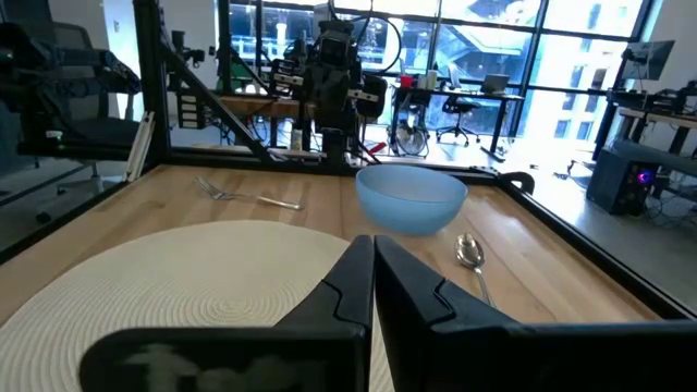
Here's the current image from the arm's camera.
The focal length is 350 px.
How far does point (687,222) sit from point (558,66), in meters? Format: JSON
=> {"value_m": 2.2}
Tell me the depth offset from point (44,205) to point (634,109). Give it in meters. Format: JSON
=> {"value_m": 0.7}
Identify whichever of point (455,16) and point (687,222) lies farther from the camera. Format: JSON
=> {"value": "point (455,16)"}
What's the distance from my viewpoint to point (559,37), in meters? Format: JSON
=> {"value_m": 4.1}
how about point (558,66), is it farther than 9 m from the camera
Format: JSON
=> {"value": false}
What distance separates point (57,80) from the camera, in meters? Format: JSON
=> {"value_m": 0.7}
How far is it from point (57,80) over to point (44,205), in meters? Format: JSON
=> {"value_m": 2.2}
